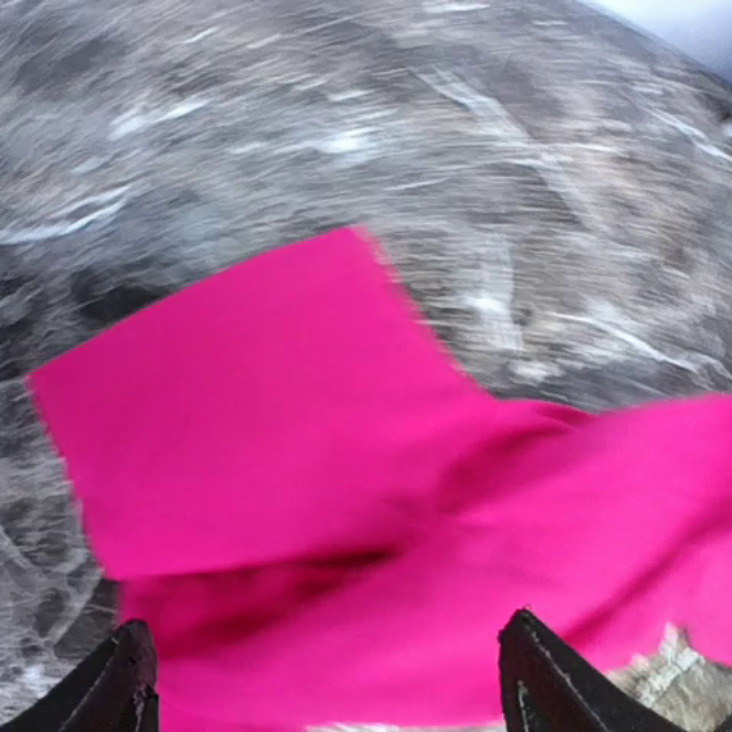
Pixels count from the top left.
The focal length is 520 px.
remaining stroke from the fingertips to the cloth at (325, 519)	10.5 centimetres
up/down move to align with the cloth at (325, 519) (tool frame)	5.6 centimetres down
